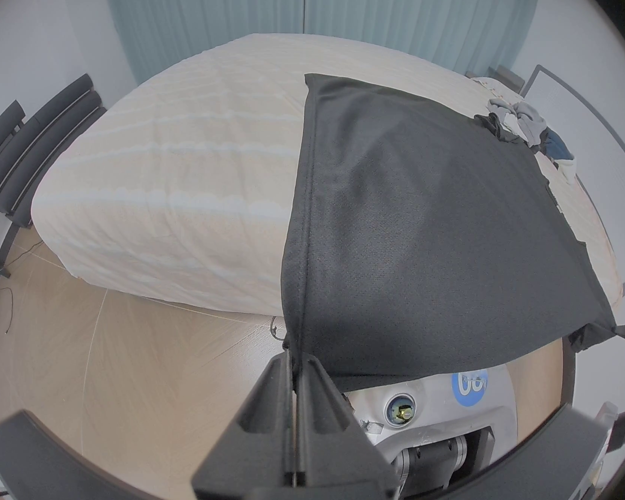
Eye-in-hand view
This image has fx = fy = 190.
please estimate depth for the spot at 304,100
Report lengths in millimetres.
254 mm.
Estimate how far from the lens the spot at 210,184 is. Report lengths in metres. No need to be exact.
0.16 m.
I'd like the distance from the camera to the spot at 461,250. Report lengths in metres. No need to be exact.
0.16 m.
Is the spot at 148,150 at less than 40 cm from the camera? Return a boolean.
True
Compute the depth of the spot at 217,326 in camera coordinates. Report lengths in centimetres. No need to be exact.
48 cm.
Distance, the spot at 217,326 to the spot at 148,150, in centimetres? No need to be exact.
46 cm.
